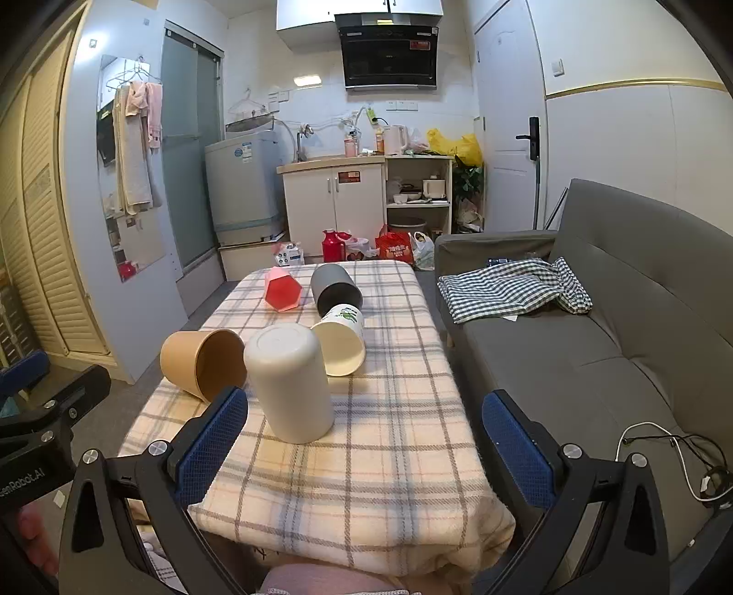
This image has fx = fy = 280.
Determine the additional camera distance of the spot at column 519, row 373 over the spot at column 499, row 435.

504 mm

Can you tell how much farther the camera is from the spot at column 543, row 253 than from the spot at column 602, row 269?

337 mm

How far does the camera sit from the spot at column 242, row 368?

322 mm

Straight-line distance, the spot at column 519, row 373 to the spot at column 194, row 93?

2501 mm

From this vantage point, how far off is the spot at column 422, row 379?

321 mm

